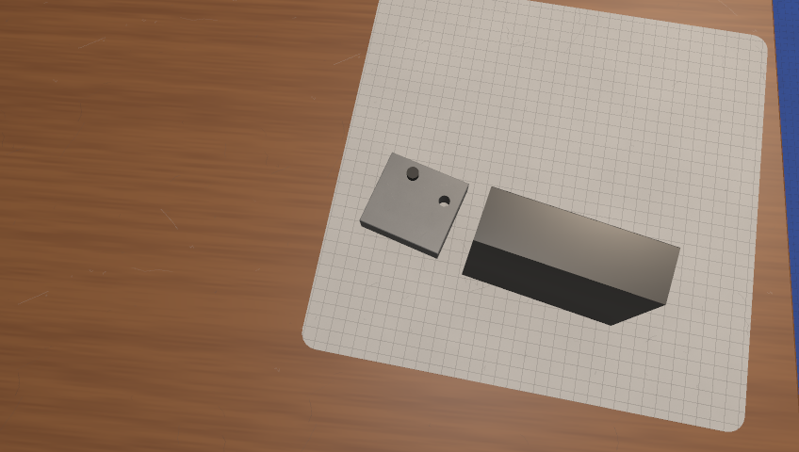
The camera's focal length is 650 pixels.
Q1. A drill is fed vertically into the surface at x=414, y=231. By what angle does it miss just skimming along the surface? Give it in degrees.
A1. 90

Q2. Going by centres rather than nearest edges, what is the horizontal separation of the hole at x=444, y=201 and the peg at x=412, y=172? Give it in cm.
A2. 3.3

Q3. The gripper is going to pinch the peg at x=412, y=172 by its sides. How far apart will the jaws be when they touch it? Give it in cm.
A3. 1.0

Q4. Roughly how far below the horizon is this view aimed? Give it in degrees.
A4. 75

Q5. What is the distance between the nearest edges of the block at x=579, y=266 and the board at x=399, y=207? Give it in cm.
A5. 2.0

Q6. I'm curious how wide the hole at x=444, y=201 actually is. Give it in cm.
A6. 0.9

